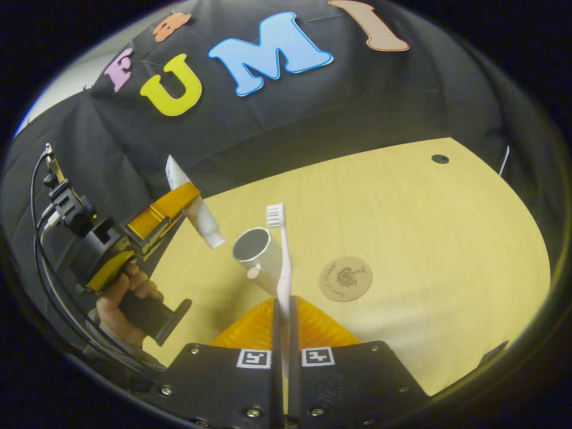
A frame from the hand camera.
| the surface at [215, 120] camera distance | 604 millimetres |
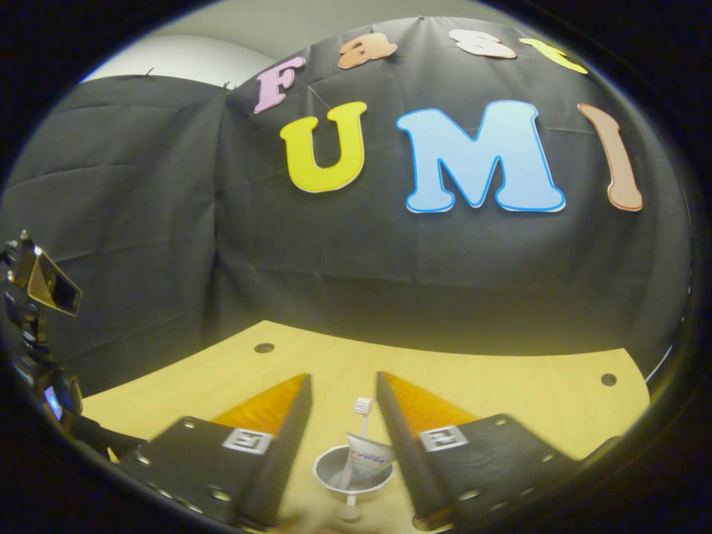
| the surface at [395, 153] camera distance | 517 millimetres |
